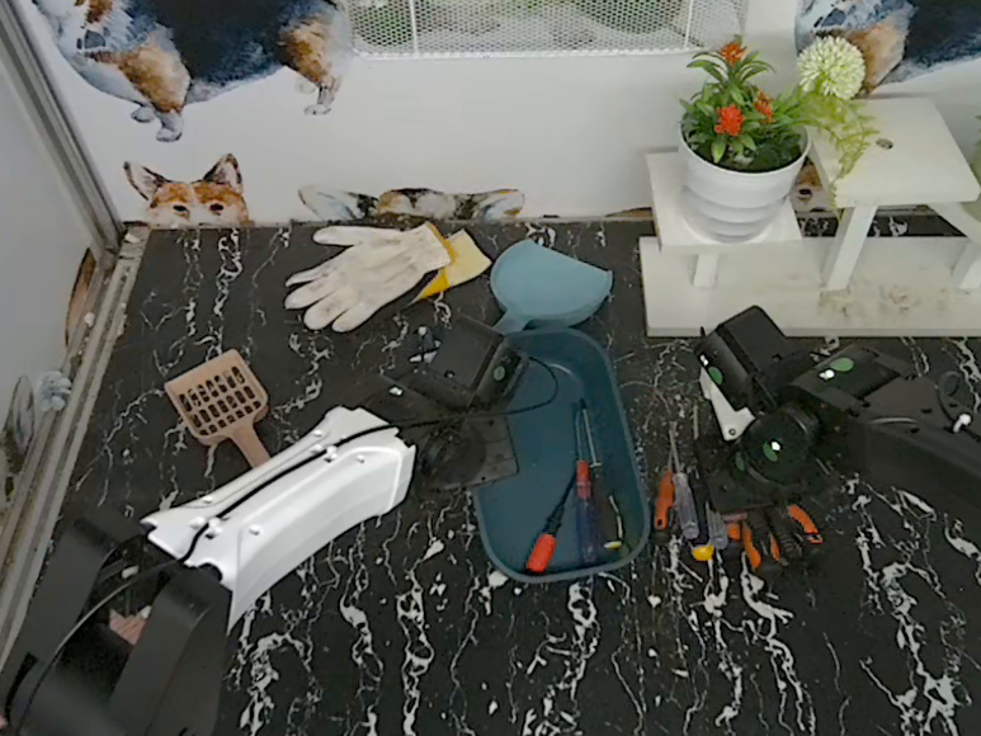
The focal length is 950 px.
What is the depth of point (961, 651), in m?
0.883
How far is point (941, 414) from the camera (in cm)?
59.0
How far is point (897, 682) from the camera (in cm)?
86.8
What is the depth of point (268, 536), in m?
0.514
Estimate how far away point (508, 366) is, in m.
0.732
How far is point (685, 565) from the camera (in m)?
0.934
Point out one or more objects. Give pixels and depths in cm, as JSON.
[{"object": "brown slotted scoop", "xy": [223, 399], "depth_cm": 106.8}, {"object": "blue plastic dustpan scoop", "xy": [532, 284], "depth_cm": 117.0}, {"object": "white potted red flowers", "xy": [741, 144], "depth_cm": 89.1}, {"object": "yellow cloth", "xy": [465, 260], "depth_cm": 119.4}, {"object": "white work glove", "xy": [372, 268], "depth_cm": 116.6}, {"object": "white stepped stand", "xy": [885, 234], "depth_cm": 123.5}]
